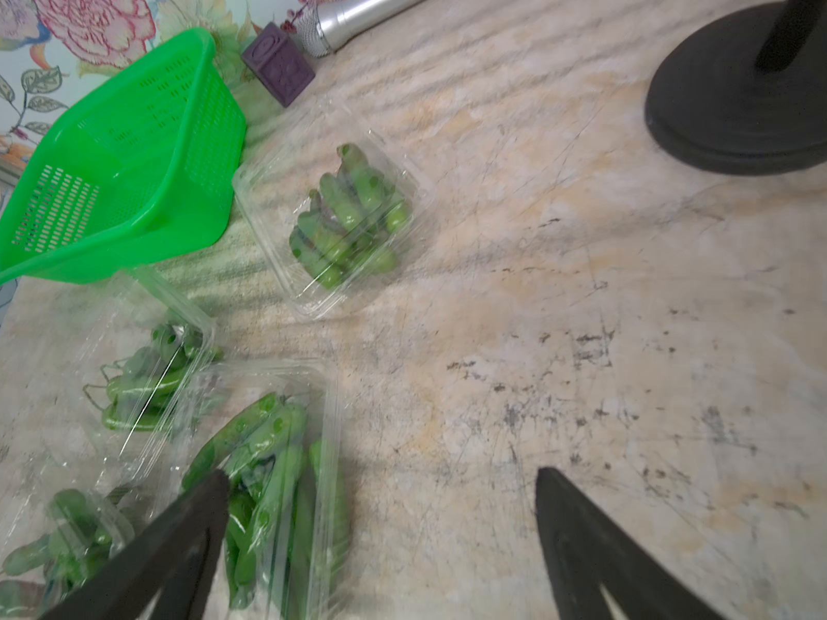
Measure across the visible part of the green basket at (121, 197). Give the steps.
True size ≈ 36.2 cm
Opposite edges: (2, 216), (244, 119)
Size in pixels = √((244 − 2)² + (216 − 119)²) = 261 px
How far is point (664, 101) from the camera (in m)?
0.24
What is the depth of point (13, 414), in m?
0.48
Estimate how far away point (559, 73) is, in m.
0.30
